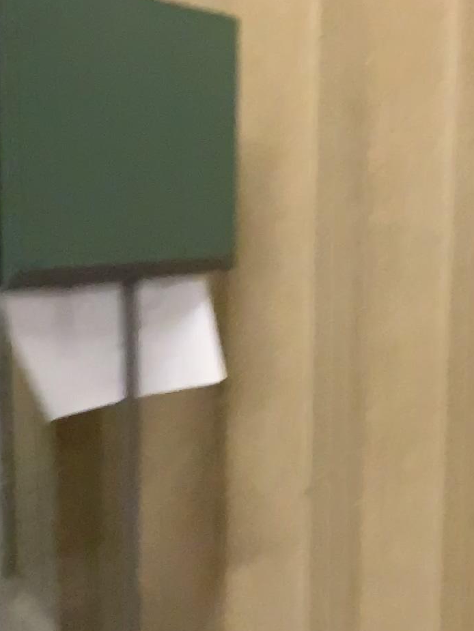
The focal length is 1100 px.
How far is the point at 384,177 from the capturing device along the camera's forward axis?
187cm

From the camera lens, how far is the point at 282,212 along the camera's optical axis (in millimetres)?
1985

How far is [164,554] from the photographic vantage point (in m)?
2.24

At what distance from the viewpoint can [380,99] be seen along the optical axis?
184 cm

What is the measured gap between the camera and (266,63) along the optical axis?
6.35 ft

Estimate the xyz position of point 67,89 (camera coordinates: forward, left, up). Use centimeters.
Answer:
(148, 22, 30)

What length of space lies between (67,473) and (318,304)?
125 cm

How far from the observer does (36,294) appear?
1504 millimetres

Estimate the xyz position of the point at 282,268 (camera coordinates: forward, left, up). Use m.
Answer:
(2.00, -0.08, 0.09)

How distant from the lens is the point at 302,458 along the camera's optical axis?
2061 millimetres

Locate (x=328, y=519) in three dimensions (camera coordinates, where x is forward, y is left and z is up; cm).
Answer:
(198, -17, -37)

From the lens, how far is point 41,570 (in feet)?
9.85

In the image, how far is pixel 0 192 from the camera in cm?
150
